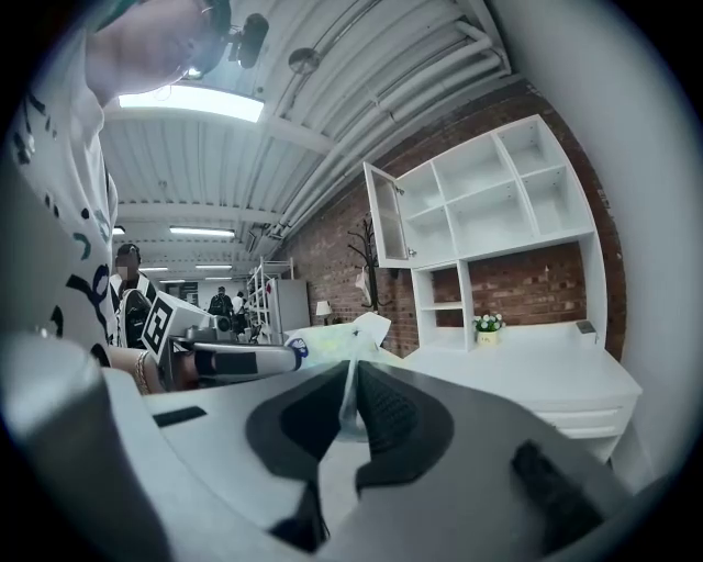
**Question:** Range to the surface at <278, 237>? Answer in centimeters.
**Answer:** The camera is 331.1 cm from the surface at <278, 237>.

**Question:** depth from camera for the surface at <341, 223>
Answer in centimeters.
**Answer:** About 208.1 cm.

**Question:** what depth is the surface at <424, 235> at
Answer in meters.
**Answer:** It's about 1.171 m away.

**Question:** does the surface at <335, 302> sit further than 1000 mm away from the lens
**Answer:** Yep

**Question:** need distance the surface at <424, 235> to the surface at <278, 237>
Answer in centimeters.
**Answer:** 308.7 cm

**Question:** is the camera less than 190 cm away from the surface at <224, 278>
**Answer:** Nope

